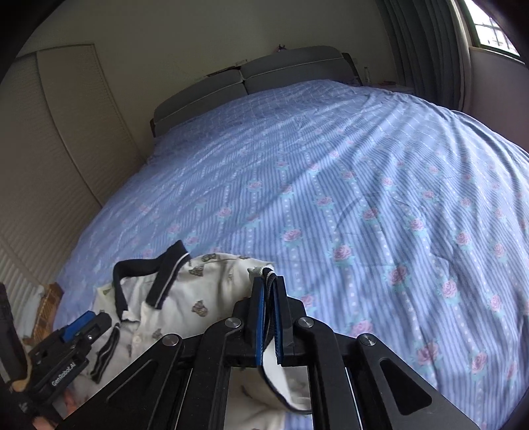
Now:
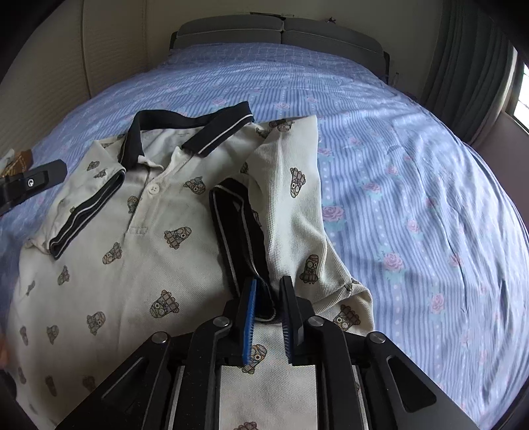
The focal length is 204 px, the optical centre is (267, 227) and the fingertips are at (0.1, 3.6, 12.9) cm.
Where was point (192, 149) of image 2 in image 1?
[151, 304]
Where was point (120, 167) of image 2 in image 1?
[116, 320]
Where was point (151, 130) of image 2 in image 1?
[130, 278]
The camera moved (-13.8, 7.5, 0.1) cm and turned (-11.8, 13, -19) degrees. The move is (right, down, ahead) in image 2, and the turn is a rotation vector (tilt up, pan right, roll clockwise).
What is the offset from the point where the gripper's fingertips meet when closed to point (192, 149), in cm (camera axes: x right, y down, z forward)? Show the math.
Match in image 1: (151, 304)
Lens distortion: too large to triangulate
Estimated depth ≈ 19.0 cm
Right of the camera ≈ -7.8 cm
Down from the camera ≈ -8.1 cm
From the fingertips = (right, down, depth) − fingertips = (-7.8, -8.1, 19.0) − (0.1, 3.6, 12.9) = (-7.9, -11.7, 6.1) cm
Between the fingers? no
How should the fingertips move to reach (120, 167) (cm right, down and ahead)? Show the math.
Match in image 1: (116, 320)
Lens distortion: too large to triangulate
Estimated depth ≈ 17.4 cm
Right of the camera ≈ -16.1 cm
Down from the camera ≈ -6.6 cm
From the fingertips = (right, down, depth) − fingertips = (-16.1, -6.6, 17.4) − (0.1, 3.6, 12.9) = (-16.2, -10.2, 4.5) cm
Between the fingers? no
